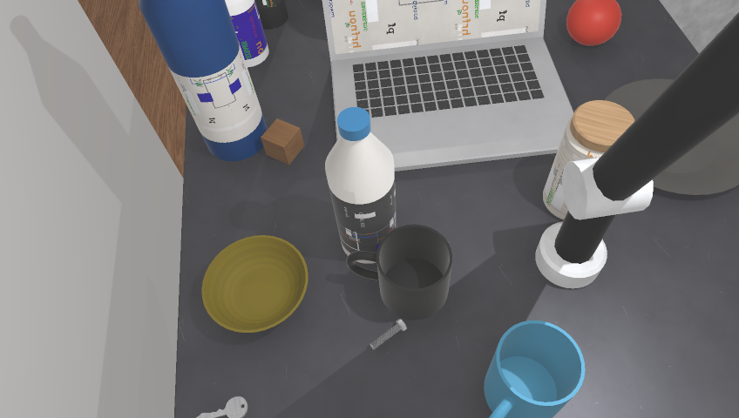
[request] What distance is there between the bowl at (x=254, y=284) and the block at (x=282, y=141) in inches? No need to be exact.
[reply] 8 inches
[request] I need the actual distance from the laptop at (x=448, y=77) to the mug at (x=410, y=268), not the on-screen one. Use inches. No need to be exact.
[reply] 12 inches
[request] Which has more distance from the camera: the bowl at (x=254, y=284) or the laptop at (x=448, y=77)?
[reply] the laptop
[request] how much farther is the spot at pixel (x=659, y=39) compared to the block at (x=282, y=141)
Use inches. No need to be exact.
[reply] 4 inches
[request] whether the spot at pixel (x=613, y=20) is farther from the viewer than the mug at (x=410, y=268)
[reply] yes
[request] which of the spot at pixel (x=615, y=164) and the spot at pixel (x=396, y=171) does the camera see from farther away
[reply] the spot at pixel (x=396, y=171)
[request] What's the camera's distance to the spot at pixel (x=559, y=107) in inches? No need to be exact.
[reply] 29 inches
